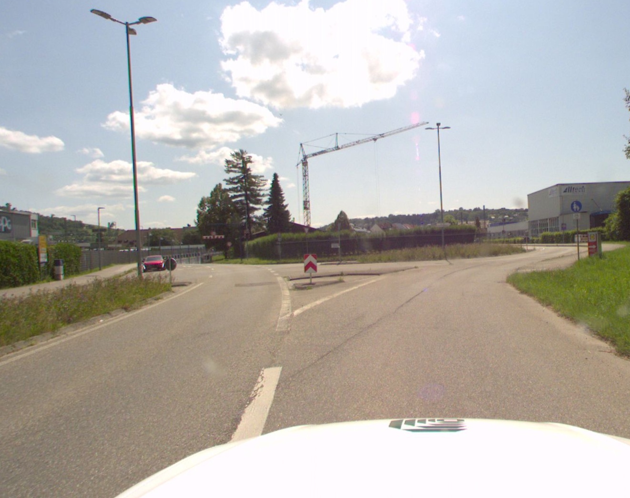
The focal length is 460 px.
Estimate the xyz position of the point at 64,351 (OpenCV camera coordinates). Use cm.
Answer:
(-382, 161, 851)

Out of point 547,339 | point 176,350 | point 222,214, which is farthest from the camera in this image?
point 222,214

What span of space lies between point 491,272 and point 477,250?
13.5m

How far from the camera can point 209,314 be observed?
475 inches

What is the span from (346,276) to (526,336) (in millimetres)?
16481

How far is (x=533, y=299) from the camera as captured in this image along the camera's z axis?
444 inches

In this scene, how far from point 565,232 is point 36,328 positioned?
202 ft

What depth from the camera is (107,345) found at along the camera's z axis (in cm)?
877

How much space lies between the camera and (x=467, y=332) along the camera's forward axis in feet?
25.0

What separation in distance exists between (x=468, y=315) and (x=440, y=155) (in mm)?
28329

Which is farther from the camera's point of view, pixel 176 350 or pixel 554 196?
pixel 554 196

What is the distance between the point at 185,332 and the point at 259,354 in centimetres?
309

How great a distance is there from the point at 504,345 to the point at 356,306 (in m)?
5.83

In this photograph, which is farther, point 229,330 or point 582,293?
point 582,293

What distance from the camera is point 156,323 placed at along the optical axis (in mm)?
11267

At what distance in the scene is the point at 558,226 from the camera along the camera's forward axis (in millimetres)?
67029

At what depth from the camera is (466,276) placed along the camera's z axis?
1983 cm

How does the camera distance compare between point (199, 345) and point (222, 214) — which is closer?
point (199, 345)

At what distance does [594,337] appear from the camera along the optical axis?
651 cm

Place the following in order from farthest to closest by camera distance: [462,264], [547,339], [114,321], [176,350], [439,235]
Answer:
[439,235] → [462,264] → [114,321] → [176,350] → [547,339]

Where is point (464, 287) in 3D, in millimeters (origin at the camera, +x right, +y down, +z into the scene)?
(5369, 1354, 15763)

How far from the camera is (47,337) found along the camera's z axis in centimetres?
994

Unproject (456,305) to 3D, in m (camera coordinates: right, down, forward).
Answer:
(3.50, 1.39, 10.94)
